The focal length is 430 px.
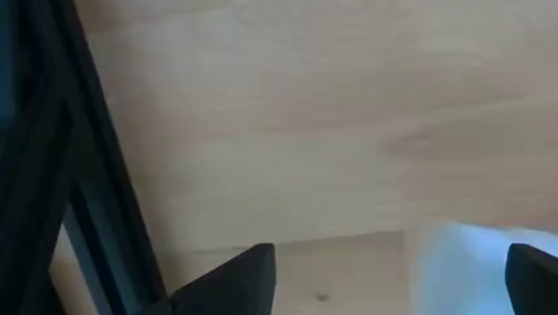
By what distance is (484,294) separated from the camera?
0.17 m

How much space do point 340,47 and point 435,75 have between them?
0.04 metres

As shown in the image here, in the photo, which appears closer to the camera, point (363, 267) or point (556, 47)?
point (556, 47)

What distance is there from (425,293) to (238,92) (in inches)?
4.53

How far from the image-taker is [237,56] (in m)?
0.17

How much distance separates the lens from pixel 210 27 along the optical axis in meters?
0.17

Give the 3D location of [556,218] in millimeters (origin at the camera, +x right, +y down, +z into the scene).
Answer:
(111, 24, 157)

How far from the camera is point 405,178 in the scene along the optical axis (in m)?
0.17

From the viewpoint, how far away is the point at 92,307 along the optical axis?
0.689 feet

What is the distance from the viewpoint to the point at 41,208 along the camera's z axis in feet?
0.46

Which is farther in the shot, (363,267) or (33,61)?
(363,267)

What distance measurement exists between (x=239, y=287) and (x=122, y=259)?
111 millimetres

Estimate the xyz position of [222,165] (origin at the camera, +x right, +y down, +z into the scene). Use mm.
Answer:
(-22, 4, 180)

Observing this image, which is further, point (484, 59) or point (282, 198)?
point (282, 198)

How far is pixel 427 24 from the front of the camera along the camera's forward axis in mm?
149

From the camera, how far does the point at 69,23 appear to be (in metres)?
0.16

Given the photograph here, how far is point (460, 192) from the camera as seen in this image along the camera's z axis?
0.16 metres

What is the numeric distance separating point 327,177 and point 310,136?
1.8 cm

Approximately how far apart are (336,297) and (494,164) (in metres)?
0.09

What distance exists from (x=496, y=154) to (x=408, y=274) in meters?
0.06

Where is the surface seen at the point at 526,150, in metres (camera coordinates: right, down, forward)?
(0.094, -0.003, 0.153)
